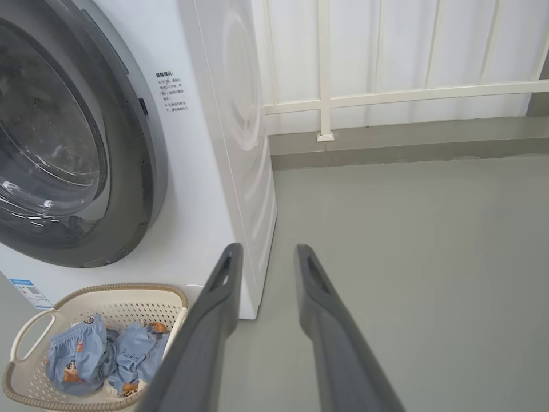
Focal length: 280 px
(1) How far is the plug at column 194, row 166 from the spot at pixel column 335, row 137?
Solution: plug not visible
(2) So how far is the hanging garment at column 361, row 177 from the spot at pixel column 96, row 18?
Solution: no hanging garment in this image
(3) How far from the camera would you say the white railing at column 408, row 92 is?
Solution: 1086 millimetres
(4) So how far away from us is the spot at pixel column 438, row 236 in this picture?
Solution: 735 millimetres
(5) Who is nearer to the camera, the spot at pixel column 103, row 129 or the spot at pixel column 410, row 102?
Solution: the spot at pixel column 103, row 129
